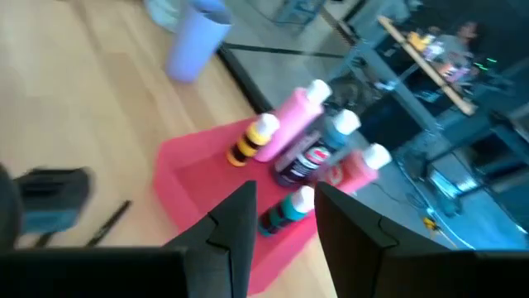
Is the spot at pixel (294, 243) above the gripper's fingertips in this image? No.
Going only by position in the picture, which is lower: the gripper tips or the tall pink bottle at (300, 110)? The gripper tips.
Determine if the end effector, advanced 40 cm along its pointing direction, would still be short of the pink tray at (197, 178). No.
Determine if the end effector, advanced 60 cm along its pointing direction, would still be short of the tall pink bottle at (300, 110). No.
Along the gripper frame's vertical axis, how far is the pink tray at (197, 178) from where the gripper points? Down by 11.5 cm.
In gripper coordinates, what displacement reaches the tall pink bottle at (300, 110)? Right by 4.1 cm, down by 2.9 cm, forward by 27.6 cm.
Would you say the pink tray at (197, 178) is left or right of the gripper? Left.
